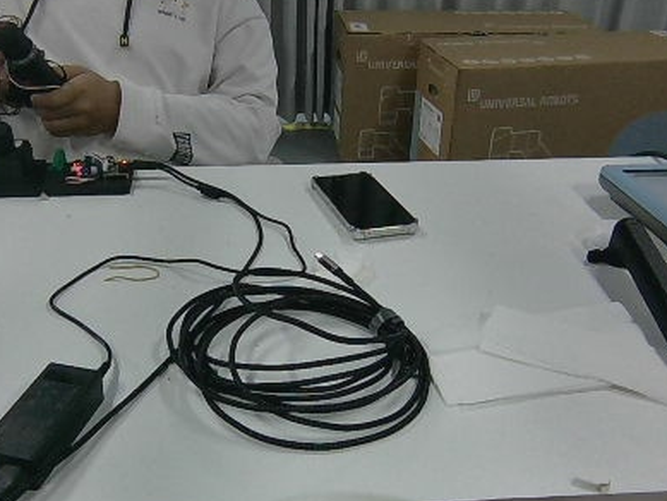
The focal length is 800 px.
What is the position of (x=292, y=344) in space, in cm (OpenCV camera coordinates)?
(-3.6, 8.2, 69.7)

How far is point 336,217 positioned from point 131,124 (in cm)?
41.0

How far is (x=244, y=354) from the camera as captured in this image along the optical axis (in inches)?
26.78

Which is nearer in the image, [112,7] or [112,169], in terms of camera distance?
[112,169]

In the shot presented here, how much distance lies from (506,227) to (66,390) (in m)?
0.534

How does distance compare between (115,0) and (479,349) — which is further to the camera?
(115,0)

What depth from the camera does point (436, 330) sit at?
72.6 centimetres

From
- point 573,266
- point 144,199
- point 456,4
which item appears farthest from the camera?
point 456,4

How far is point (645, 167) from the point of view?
1.012m

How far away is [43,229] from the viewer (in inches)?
34.58

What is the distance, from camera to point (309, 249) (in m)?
0.856

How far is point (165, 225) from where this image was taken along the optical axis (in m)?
0.897

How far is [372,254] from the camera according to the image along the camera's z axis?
0.848 meters

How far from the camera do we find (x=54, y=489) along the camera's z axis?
1.748 feet

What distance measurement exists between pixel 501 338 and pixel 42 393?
39.3cm

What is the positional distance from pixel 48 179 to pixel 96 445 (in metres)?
0.491

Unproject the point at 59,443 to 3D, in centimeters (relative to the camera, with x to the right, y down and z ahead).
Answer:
(-19.4, 13.6, 54.6)

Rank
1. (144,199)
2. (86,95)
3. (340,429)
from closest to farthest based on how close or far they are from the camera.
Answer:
(340,429)
(144,199)
(86,95)

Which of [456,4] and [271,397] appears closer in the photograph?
[271,397]

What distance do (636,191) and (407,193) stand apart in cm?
26.1

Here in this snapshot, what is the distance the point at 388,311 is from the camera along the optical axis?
72.0 cm

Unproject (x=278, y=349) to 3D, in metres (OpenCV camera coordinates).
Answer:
(-0.048, 0.086, 0.691)

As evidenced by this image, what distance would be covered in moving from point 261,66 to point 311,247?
583 mm
